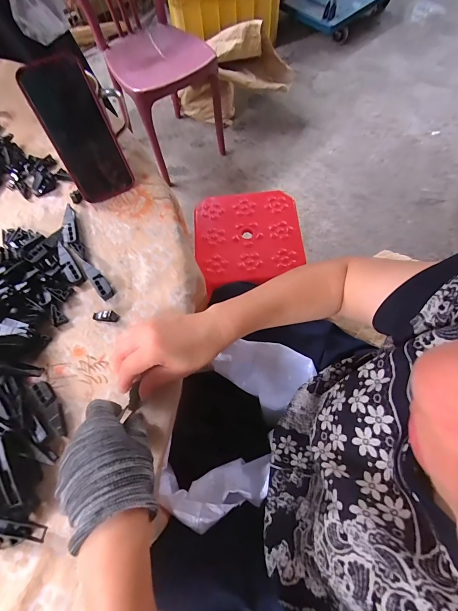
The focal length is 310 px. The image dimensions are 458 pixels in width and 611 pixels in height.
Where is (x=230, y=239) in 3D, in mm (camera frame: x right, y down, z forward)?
(4, -169, 793)

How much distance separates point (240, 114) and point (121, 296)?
1.33m

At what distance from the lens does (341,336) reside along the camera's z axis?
1.882 feet

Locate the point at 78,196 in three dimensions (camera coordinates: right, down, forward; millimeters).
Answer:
(-212, -153, 439)

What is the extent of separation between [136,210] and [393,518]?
0.44 metres

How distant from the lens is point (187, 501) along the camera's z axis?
426 millimetres

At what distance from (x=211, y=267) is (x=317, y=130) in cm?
110.4

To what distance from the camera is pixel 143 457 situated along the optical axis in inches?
10.21

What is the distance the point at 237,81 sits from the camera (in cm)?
125.9

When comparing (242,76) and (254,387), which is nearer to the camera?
(254,387)

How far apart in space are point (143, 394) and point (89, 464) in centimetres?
9.9

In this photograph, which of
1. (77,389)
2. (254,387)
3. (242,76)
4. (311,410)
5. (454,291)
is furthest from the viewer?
(242,76)

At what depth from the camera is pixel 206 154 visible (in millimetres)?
1406

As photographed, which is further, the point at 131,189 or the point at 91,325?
the point at 131,189

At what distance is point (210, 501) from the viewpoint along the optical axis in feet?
1.41

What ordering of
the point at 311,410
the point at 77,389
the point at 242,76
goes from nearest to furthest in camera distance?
the point at 77,389 → the point at 311,410 → the point at 242,76

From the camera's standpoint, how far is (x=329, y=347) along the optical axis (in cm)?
54.4

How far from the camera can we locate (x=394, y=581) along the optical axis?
207 millimetres

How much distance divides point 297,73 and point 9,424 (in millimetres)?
1724

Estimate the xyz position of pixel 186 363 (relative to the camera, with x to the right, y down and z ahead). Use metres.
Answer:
(-0.043, 0.059, 0.319)

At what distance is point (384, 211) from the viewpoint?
1.34 m

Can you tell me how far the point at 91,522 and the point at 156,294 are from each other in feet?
0.79

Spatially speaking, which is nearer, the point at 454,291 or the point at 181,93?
the point at 454,291
